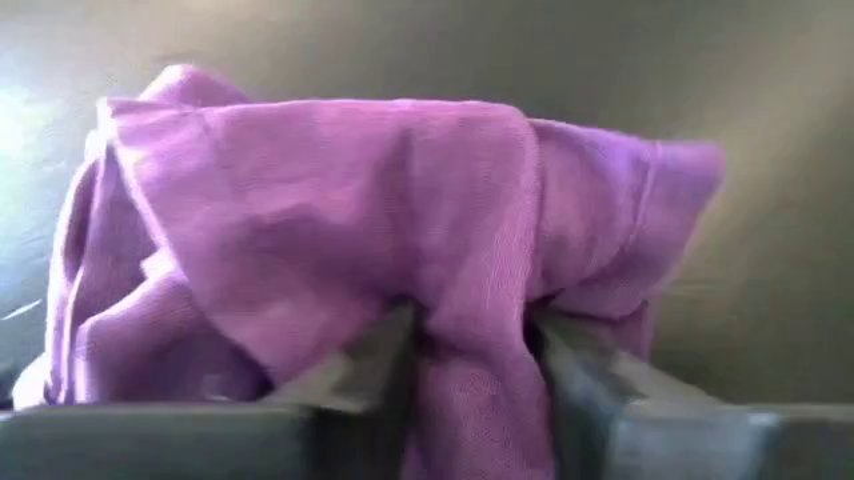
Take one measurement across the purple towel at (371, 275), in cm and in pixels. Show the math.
True size ≈ 12.8 cm
Edges: (60, 221), (648, 324)
Size in pixels = √((648 − 60)² + (324 − 221)²) = 597 px
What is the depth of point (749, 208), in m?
0.10
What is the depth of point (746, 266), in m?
0.10
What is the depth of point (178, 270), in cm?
7.8
